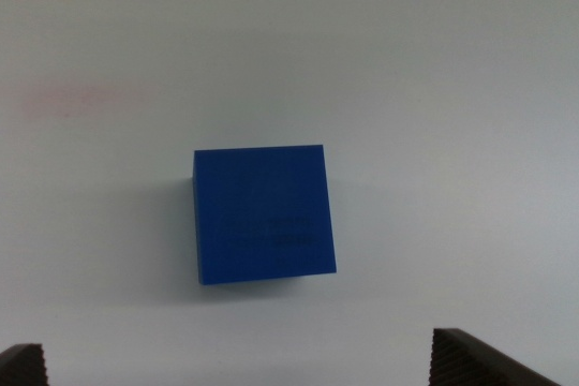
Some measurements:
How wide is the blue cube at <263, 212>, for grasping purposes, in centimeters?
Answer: 5.1cm wide.
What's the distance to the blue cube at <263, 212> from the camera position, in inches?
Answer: About 7.4in.
